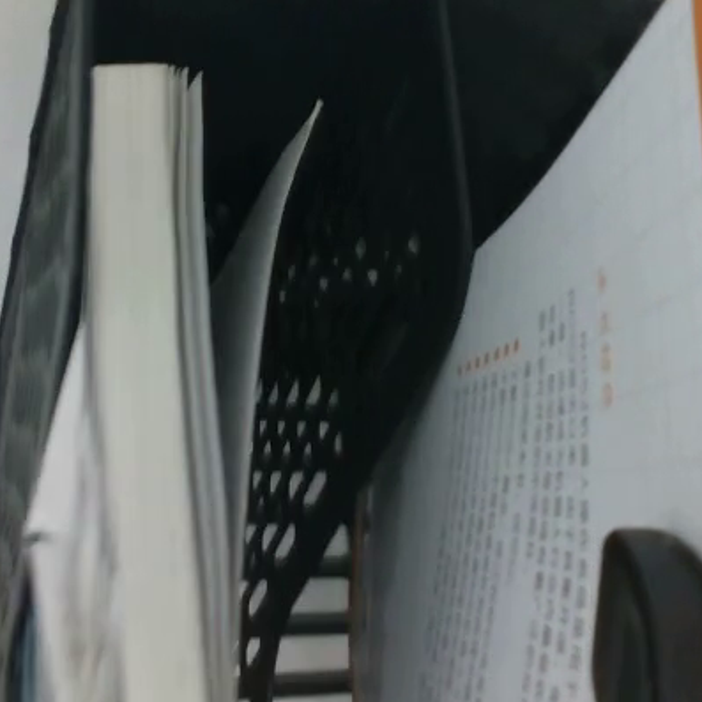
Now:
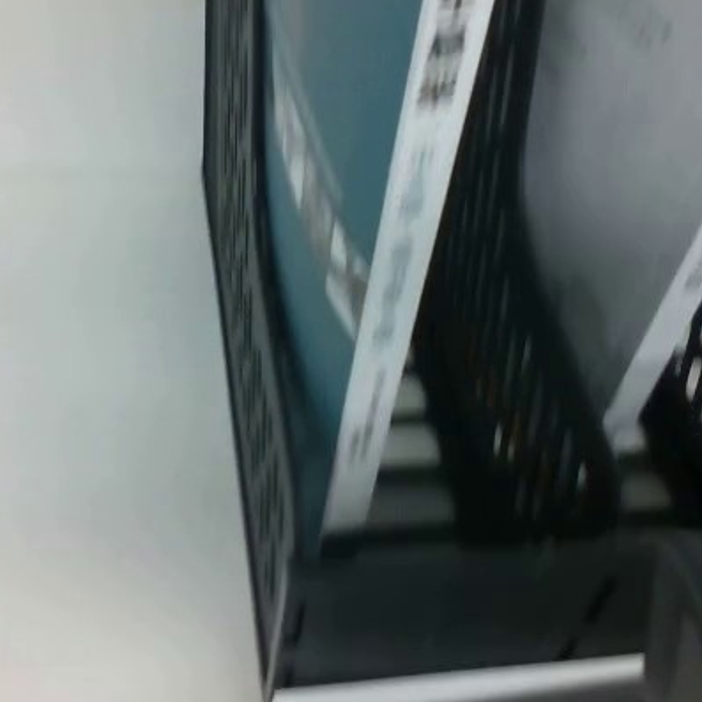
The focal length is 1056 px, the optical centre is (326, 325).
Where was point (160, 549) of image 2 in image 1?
out of view
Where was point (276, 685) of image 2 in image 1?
out of view
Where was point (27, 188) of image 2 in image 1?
out of view
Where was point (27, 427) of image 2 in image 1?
out of view
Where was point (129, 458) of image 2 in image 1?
out of view
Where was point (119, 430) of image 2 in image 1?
out of view
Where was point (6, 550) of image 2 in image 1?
out of view
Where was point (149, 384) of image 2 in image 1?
out of view
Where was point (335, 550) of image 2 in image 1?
out of view
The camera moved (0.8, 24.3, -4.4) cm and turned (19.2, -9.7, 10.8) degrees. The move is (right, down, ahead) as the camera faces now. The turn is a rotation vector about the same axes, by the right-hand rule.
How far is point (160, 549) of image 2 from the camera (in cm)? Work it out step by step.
Match in image 1: out of view, so can't triangulate
Depth by eye ≈ 38.7 cm
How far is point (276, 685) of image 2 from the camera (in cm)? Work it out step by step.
Match in image 1: out of view, so can't triangulate
Depth by eye ≈ 31.7 cm
